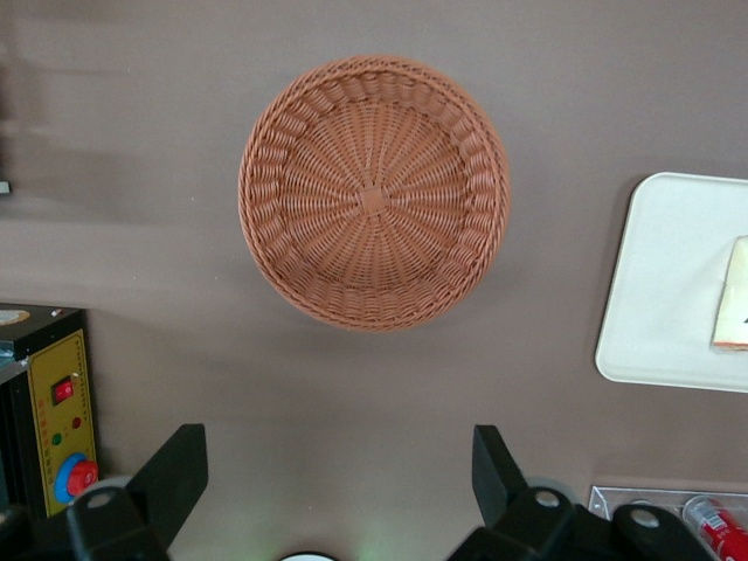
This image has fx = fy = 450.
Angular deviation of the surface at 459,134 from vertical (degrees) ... 28
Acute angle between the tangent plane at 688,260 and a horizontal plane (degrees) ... 0
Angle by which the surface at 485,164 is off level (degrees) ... 64
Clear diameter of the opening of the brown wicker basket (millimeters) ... 274
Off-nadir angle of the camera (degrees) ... 13
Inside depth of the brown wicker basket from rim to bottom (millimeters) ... 48
